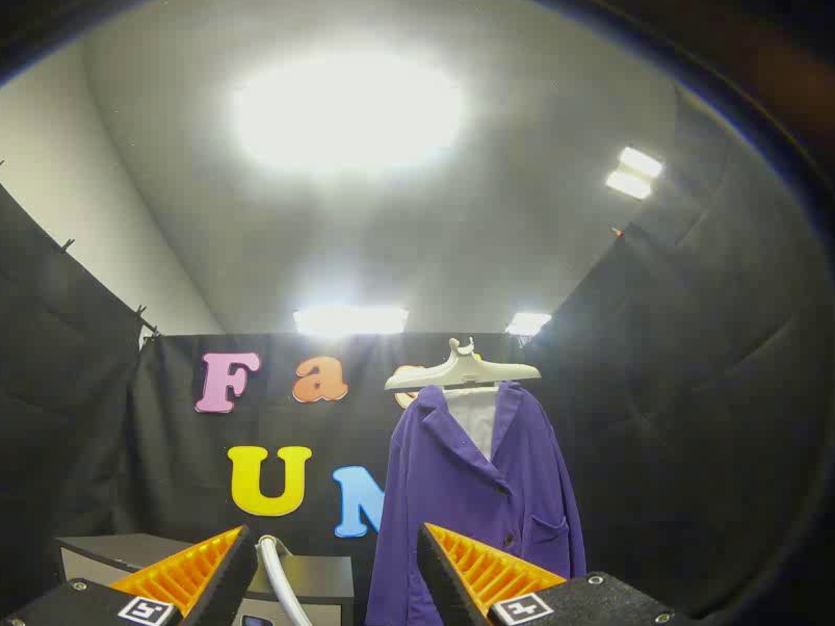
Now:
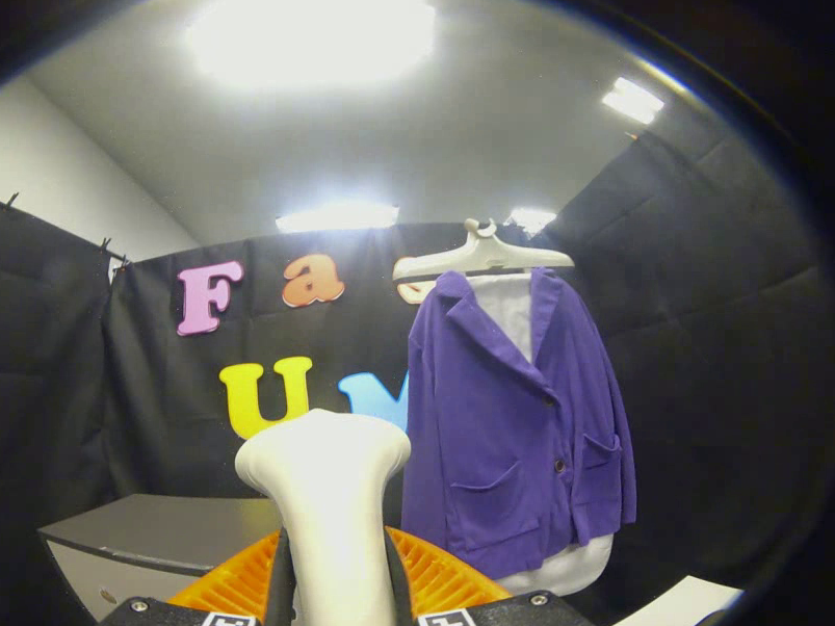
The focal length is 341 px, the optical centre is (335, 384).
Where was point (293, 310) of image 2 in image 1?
[300, 405]
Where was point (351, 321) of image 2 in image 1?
[351, 420]
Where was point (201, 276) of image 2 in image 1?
[223, 361]
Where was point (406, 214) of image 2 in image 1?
[411, 323]
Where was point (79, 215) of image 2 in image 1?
[123, 280]
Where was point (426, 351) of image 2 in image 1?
[403, 449]
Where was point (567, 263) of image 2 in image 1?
[533, 375]
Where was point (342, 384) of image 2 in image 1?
[336, 473]
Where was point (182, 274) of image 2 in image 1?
[206, 356]
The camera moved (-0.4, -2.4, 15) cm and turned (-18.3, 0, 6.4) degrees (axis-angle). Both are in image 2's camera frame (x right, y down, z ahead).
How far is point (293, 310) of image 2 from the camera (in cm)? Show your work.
Match in image 1: (300, 405)
Lens distortion: too large to triangulate
Estimated depth ~ 117.9 cm
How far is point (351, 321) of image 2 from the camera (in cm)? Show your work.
Match in image 1: (351, 420)
Lens distortion: too large to triangulate
Estimated depth ~ 116.8 cm
